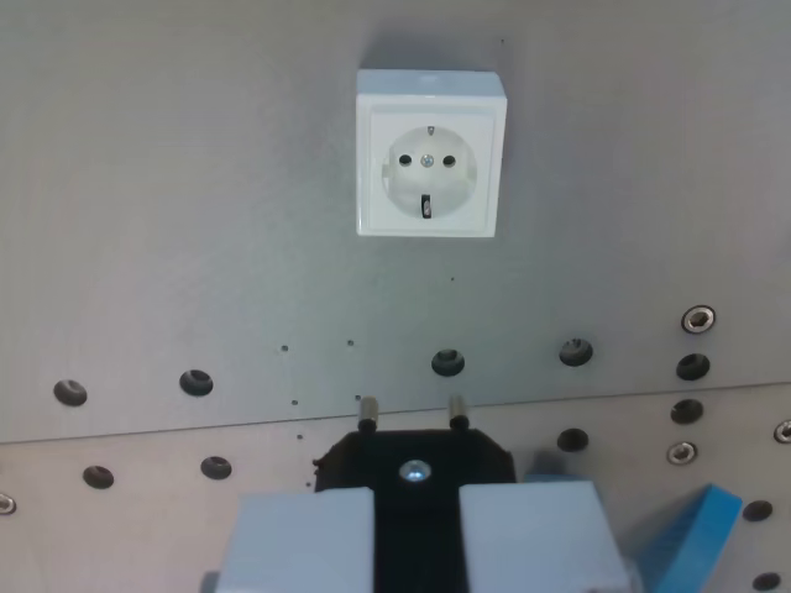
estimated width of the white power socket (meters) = 0.059
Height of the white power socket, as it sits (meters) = 0.051
